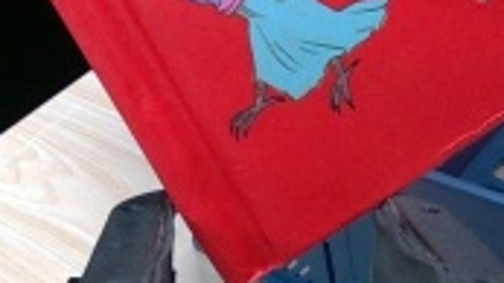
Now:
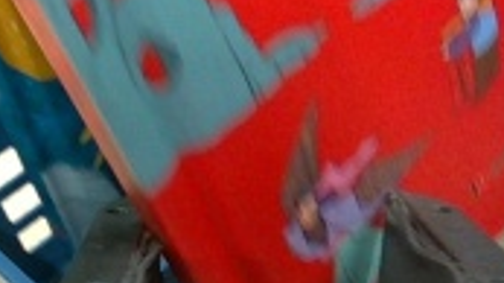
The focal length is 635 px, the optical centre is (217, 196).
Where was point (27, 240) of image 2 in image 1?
hidden
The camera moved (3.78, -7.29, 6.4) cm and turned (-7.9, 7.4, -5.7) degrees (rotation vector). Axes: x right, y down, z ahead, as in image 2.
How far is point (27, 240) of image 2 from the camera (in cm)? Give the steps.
In image 1: hidden, so can't triangulate
Depth by eye ≈ 23.3 cm
